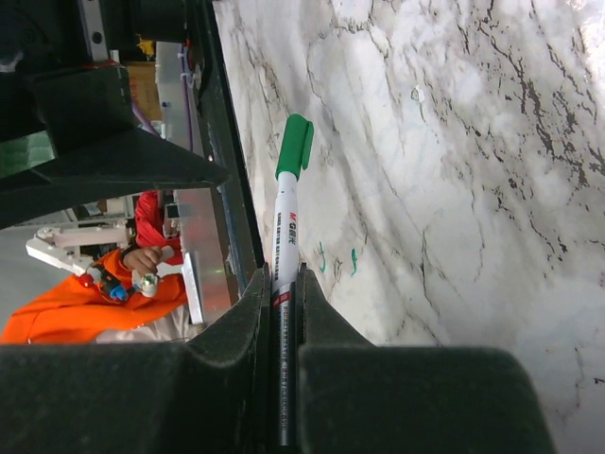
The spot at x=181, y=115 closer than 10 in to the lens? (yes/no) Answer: no
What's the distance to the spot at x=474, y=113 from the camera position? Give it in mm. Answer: Estimated at 114 mm.
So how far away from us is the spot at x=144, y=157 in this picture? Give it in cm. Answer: Depth: 20.7 cm.
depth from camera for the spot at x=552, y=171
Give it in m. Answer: Somewhere near 0.095 m.
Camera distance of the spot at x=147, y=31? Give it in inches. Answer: Looks like 17.3 in.
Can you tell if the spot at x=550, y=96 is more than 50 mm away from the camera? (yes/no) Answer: yes
